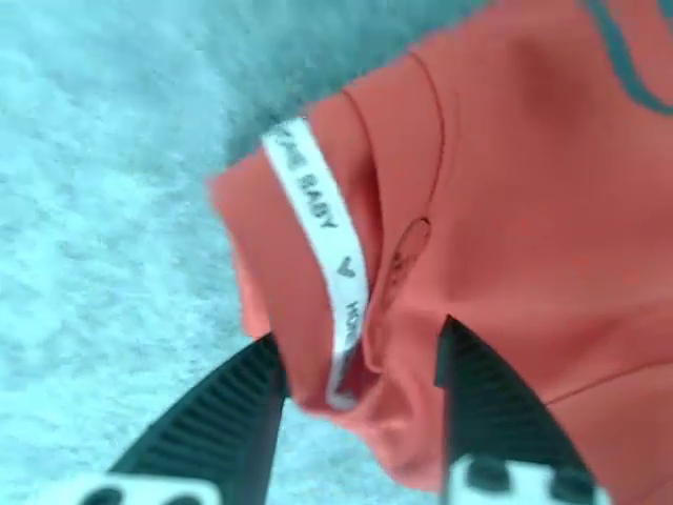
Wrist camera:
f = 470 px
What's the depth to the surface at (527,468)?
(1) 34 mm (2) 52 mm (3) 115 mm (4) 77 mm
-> 4
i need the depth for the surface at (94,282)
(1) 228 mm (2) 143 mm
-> 2
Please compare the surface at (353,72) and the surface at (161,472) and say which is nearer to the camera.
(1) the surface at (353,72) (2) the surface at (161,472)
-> 2
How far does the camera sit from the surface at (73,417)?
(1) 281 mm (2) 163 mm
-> 2
